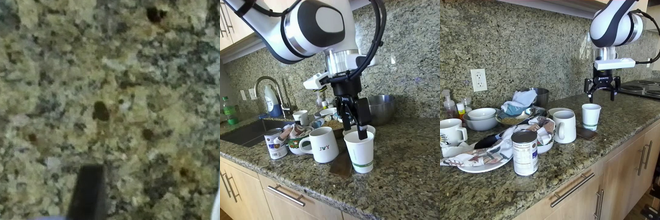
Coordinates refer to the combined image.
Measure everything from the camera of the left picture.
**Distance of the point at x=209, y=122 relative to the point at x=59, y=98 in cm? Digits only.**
8.5

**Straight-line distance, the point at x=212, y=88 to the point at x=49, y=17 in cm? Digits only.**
9.5

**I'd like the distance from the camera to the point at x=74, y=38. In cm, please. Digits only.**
29.0

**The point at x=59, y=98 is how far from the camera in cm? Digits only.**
30.2

